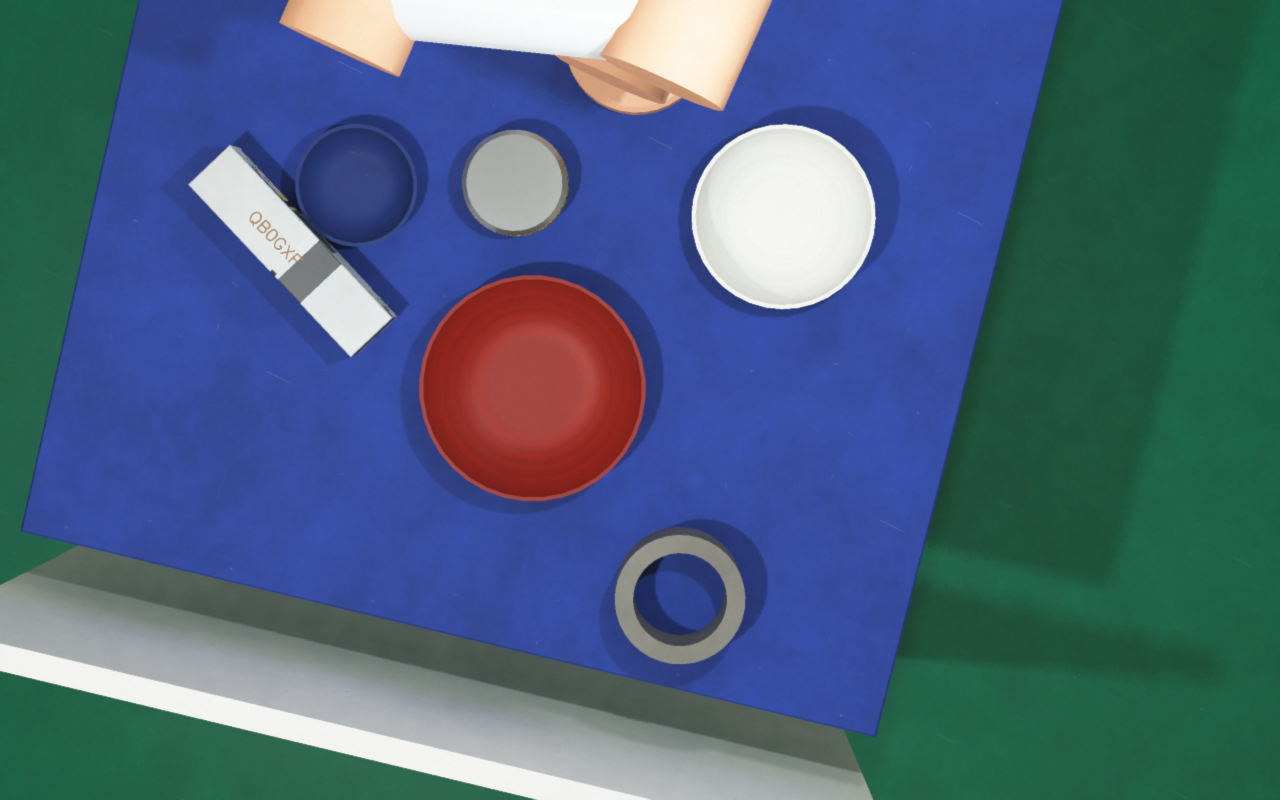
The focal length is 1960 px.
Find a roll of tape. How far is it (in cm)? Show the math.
Pixel: (690, 642)
Opposite edges: (680, 527), (680, 663)
Apparent span = 663 - 527 = 136 px
True span: about 11.1 cm
Distance = focal length * true span / apparent span = 1960 * 11.1 / 136 = 160.0 cm
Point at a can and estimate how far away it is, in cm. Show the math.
Pixel: (515, 183)
Opposite edges: (462, 183), (568, 183)
Apparent span = 568 - 462 = 106 px
True span: about 8.5 cm
Distance = focal length * true span / apparent span = 1960 * 8.5 / 106 = 157.2 cm
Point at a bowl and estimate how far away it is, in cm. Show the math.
Pixel: (783, 216)
Opposite edges: (783, 125), (783, 308)
Apparent span = 308 - 125 = 183 px
True span: about 14.6 cm
Distance = focal length * true span / apparent span = 1960 * 14.6 / 183 = 156.4 cm
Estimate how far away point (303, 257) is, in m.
1.571
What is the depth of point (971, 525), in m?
2.355
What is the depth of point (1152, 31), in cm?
231.3
